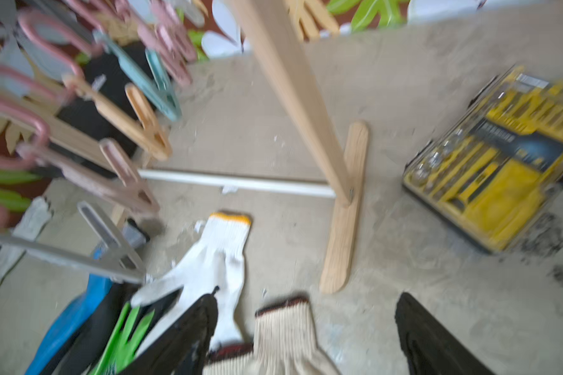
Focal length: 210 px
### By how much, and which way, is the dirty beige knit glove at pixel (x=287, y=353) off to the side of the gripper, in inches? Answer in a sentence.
Taken left-right from the claw, the dirty beige knit glove at pixel (x=287, y=353) is located 0.7 in to the left.

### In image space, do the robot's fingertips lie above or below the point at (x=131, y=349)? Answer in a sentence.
In the picture, the robot's fingertips are above the point at (x=131, y=349).

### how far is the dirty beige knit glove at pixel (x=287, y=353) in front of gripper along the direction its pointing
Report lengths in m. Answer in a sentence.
Depth-wise, along the approach, the dirty beige knit glove at pixel (x=287, y=353) lies in front of the fingers by 0.064 m.

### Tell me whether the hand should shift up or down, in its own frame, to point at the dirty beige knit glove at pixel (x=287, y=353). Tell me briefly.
It's down.

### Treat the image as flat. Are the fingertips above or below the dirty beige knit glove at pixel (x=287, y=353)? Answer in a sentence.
In the image, the fingertips are above the dirty beige knit glove at pixel (x=287, y=353).

